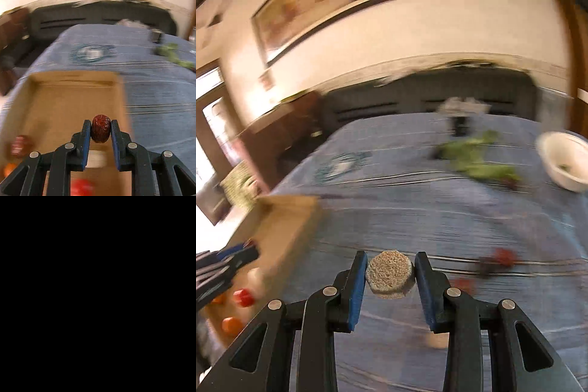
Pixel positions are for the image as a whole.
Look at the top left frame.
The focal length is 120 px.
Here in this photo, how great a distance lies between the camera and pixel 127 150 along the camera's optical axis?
7.8cm

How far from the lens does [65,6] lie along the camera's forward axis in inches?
38.85

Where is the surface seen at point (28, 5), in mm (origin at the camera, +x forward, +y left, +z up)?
(1072, 1049, 1342)

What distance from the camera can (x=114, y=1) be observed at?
96.0 cm

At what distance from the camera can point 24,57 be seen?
1.042m

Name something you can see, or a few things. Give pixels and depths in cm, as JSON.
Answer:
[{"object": "open cardboard box", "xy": [63, 98], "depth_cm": 23.4}, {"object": "red fruit", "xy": [81, 190], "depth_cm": 11.1}, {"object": "wrinkled red date", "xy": [101, 128], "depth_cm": 11.4}]

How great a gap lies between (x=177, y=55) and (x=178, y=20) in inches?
50.58

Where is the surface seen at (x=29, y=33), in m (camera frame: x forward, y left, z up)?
(1.159, 0.903, 0.825)

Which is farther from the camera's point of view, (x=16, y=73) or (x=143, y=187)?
(x=16, y=73)

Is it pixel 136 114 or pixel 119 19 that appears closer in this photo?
pixel 136 114

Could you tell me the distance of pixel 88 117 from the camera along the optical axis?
207mm

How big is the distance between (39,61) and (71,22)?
107.6 centimetres

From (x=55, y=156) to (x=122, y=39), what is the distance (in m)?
0.478

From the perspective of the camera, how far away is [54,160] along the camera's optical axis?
0.213 feet

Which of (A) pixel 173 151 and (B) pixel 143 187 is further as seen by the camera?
(A) pixel 173 151

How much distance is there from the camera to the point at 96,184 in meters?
0.134

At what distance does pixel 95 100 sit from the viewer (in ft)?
0.760

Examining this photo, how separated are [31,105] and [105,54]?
0.847 feet
